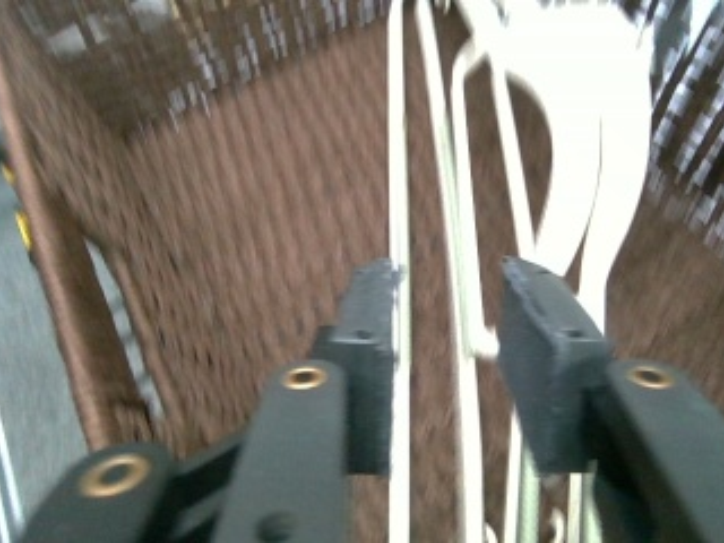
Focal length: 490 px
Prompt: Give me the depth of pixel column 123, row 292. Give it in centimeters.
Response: about 20.6 cm

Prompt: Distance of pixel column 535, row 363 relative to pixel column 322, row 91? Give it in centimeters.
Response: about 29.2 cm

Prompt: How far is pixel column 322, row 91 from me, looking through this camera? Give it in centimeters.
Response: about 33.3 cm

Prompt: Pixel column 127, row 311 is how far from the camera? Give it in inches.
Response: about 7.9 in

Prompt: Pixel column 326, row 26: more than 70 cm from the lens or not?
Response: no

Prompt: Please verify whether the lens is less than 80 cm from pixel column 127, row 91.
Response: yes

